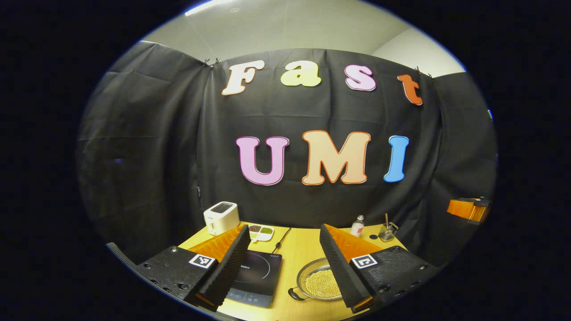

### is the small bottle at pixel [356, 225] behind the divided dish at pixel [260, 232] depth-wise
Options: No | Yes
No

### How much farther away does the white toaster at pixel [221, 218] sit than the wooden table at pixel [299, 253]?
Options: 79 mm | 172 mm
79 mm

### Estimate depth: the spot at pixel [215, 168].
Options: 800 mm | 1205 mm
800 mm

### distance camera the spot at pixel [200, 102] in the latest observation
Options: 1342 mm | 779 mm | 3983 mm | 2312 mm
779 mm

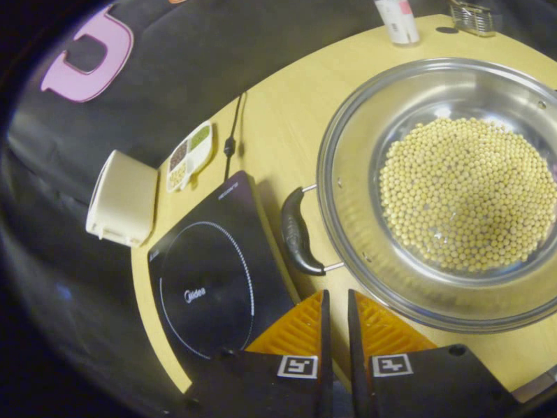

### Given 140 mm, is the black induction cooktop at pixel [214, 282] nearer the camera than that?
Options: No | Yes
No

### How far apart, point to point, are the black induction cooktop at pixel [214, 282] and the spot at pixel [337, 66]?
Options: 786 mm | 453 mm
453 mm

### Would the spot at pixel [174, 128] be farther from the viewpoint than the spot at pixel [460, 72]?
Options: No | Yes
Yes

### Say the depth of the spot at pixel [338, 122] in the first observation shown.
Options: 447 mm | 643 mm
643 mm

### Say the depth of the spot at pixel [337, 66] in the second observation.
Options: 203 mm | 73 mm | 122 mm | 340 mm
340 mm

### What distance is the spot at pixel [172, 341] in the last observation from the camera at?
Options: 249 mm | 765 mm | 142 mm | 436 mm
249 mm

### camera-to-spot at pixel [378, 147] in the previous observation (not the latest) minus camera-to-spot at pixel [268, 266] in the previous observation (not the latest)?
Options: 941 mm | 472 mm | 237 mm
237 mm

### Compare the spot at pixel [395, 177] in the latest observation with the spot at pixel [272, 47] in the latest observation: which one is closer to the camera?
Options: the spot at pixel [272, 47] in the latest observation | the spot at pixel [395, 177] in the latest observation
the spot at pixel [395, 177] in the latest observation

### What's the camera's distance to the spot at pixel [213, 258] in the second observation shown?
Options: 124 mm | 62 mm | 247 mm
247 mm

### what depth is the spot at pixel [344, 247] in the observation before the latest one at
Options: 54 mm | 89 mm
89 mm

